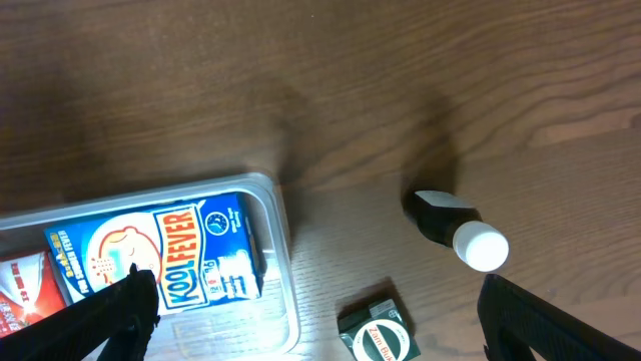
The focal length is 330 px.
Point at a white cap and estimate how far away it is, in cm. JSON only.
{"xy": [479, 244], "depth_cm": 21.0}
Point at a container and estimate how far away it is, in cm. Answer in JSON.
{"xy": [247, 329], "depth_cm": 34.2}
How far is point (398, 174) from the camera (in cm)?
31.4
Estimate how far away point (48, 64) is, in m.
0.288
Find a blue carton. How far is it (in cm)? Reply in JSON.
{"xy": [183, 239], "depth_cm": 28.8}
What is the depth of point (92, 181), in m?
0.309
